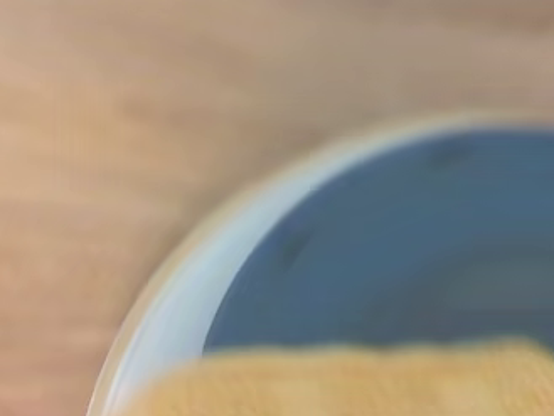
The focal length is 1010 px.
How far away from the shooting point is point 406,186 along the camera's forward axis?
333 mm

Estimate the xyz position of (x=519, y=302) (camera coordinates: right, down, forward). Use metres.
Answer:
(0.079, 0.031, 0.322)

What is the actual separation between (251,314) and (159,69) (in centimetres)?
11.0

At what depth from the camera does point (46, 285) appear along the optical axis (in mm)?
339

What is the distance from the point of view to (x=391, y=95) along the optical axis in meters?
0.370

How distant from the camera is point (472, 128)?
0.340 metres

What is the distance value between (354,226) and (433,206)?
0.092 feet

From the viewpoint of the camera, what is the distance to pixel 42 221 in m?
0.350

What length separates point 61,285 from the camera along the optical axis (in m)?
0.339

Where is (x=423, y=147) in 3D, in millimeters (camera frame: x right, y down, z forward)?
(49, -20, 337)

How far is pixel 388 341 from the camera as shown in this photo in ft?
1.032

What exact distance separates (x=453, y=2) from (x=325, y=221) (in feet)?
0.378

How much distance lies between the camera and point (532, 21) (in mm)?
383

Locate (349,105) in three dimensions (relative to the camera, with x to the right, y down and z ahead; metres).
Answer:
(0.026, -0.037, 0.368)

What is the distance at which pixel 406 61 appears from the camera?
1.234 feet

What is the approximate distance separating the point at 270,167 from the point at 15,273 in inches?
3.60

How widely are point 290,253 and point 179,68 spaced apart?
0.094 m
